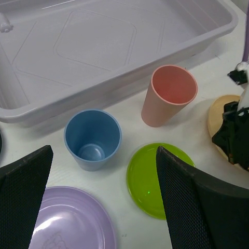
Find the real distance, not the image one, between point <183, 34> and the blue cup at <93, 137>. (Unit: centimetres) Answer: Best guess: 43.1 cm.
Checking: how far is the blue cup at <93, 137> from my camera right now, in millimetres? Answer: Depth: 403 mm.
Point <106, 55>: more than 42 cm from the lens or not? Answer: Yep
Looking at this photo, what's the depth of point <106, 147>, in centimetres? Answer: Maybe 40.5 cm.
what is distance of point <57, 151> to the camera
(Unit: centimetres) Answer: Roughly 41.1 cm.
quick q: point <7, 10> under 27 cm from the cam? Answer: Nope
